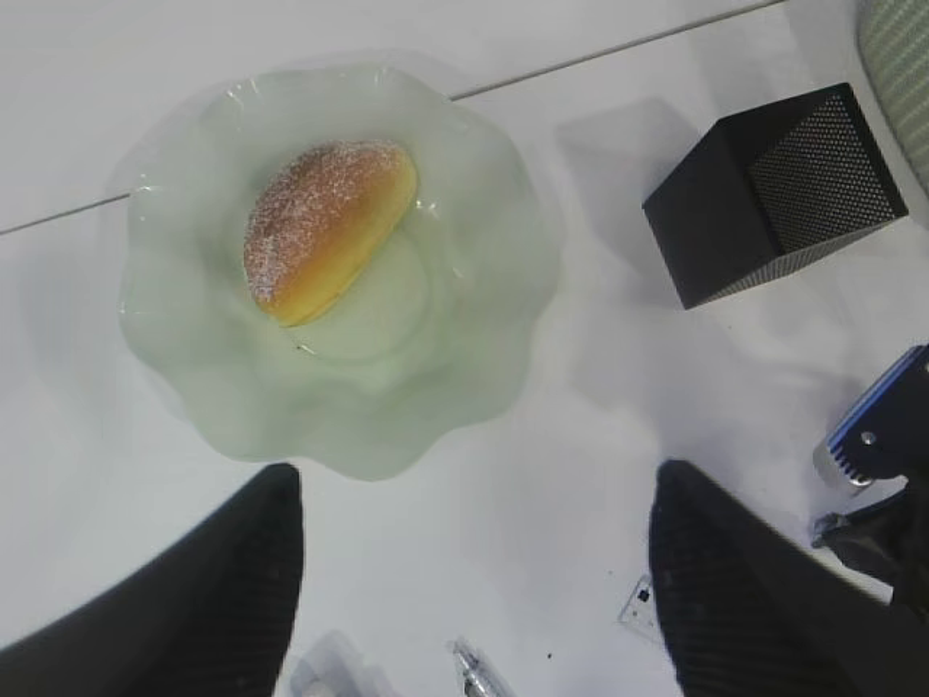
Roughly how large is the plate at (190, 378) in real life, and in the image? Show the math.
Physical span ≈ 21.7 cm
Opposite edges: (127, 256), (557, 281)
Span in the image = √((557 − 127)² + (281 − 256)²) = 431 px
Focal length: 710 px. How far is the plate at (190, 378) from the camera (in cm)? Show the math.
Distance from the camera = focal length × physical span / span in the image = 710 × 21.7 / 431 = 35.7 cm
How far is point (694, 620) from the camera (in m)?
0.10
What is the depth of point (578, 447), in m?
0.41
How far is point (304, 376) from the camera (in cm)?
39.8
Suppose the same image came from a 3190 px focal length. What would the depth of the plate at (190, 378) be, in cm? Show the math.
Distance from the camera = focal length × physical span / span in the image = 3190 × 21.7 / 431 = 160.6 cm
